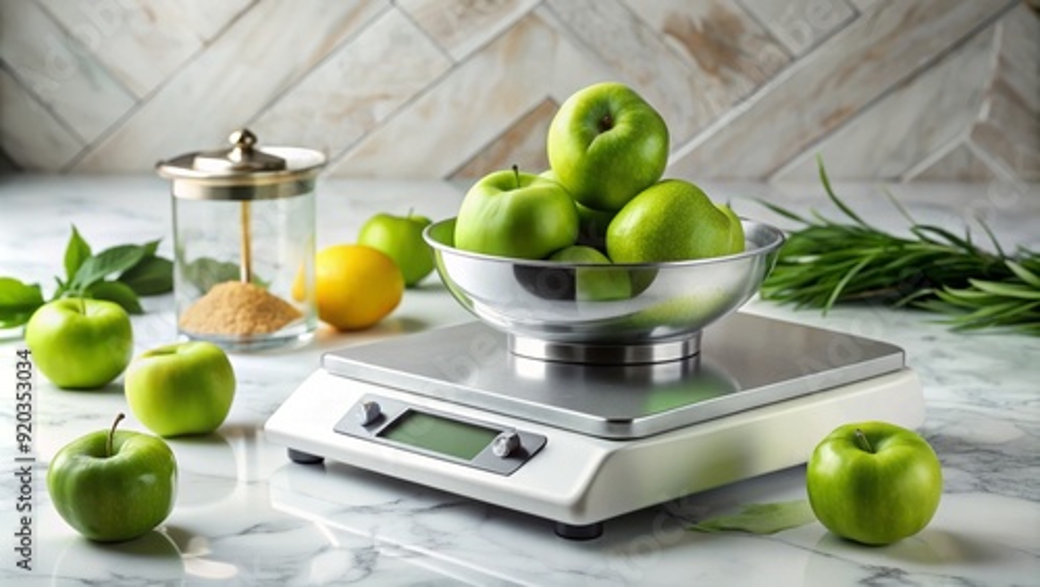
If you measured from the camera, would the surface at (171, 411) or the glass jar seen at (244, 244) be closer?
The surface at (171, 411)
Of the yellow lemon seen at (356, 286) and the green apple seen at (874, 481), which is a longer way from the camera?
The yellow lemon
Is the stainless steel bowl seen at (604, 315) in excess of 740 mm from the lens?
Yes
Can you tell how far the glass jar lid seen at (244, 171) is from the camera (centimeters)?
Approx. 191.0 cm
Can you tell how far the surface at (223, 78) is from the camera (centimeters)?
Approx. 266.1 cm
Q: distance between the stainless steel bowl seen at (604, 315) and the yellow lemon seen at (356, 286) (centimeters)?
Approx. 45.6 cm
